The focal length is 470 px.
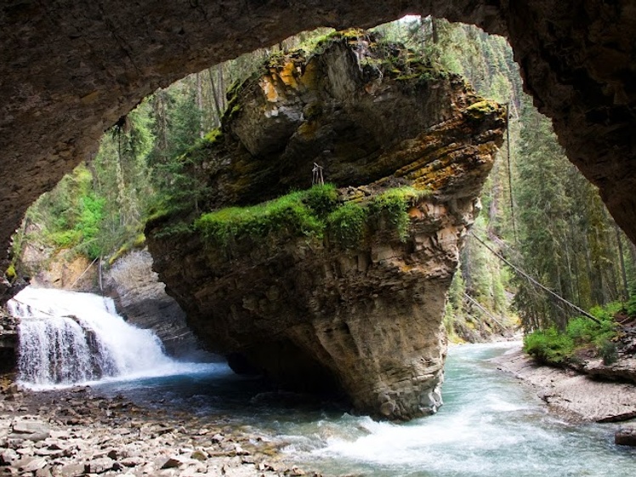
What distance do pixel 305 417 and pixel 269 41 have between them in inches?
409

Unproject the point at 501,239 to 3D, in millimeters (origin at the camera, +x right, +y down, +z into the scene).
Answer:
(20682, 96, 53062)

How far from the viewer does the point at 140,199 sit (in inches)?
1302

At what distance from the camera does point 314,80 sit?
14.2m

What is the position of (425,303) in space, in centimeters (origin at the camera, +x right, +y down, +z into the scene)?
(297, 181, 1300)

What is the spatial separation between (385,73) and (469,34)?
801 cm

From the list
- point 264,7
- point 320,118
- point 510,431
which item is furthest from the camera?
point 320,118

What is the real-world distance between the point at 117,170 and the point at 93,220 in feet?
21.1

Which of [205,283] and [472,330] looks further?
[472,330]

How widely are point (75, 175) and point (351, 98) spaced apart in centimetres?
3407

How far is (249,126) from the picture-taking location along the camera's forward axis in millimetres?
15109

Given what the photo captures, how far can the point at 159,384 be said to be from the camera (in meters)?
19.0

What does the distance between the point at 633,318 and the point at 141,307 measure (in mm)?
22917

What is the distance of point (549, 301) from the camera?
24469mm

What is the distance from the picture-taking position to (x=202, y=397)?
16016 millimetres

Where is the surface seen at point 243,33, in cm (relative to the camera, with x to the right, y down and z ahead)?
(-79, -217, 497)

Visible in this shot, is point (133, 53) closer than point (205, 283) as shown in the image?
Yes

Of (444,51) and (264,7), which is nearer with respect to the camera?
(264,7)

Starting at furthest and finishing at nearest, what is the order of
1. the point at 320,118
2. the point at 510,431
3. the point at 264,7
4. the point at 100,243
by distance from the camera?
1. the point at 100,243
2. the point at 320,118
3. the point at 510,431
4. the point at 264,7

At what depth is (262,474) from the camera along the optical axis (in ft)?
26.9

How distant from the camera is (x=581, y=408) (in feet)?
42.3

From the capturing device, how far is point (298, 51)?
14492 millimetres

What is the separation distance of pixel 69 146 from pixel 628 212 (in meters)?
6.59
